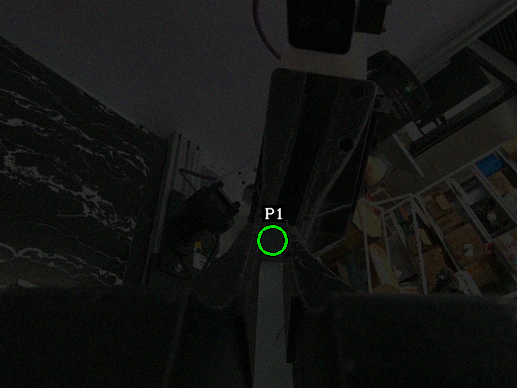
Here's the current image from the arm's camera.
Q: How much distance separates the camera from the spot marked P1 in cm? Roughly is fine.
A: 15 cm.
